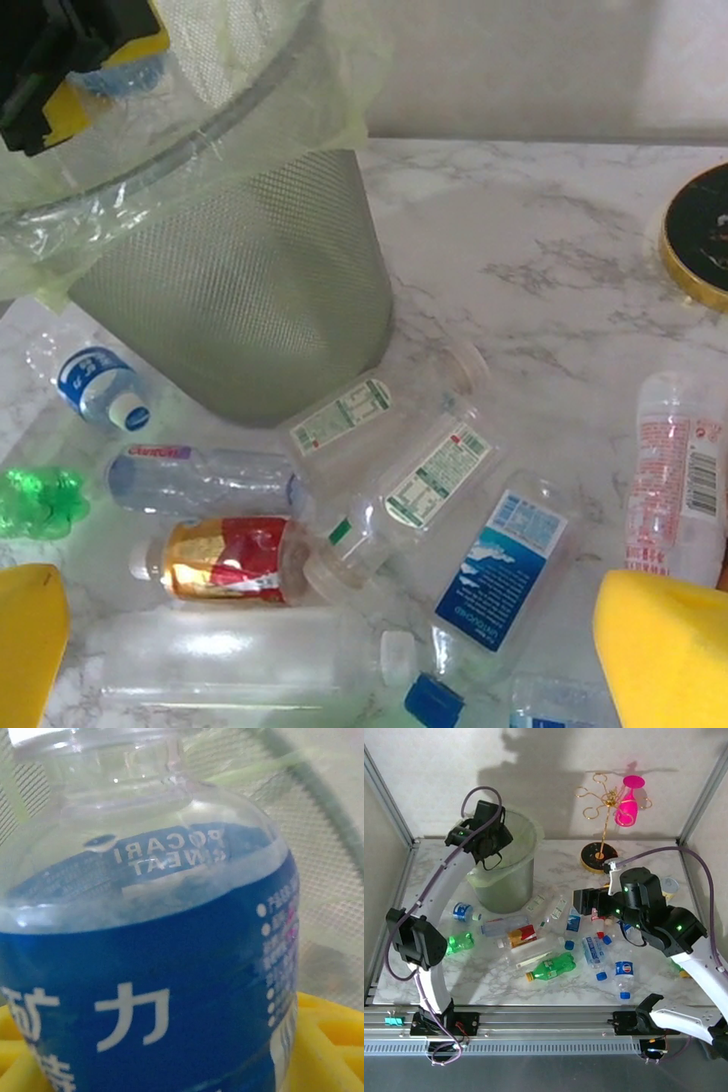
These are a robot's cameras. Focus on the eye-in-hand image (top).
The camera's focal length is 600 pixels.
Q: Checking: how far is the red-labelled bottle located at x=229, y=558 from my camera right now? A rough figure will do.
A: 16 inches.
Q: Is the surface at x=143, y=34 further away from the camera than the surface at x=3, y=497?
A: No.
Q: closest to cam between the surface at x=471, y=479 and the surface at x=298, y=159?
A: The surface at x=298, y=159.
Q: How far does the camera sit from the surface at x=421, y=491? A rough figure will do.
A: 15 inches.
Q: Give me the depth of the surface at x=313, y=361. A rough figure will do.
A: 18 inches.
Q: Checking: how far is the surface at x=636, y=151 from my camera right now? A rough figure will do.
A: 22 inches.
